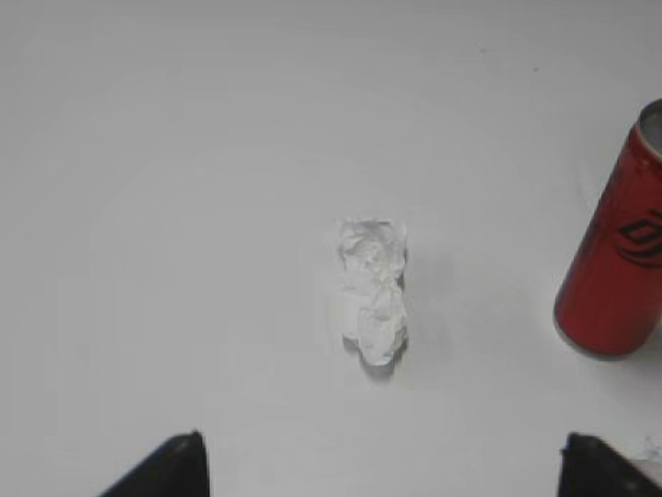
The white tissue at (372, 244) measures 34 millimetres across.
From where the picture was taken, the white tissue at (372, 244) is about 424 millimetres away.
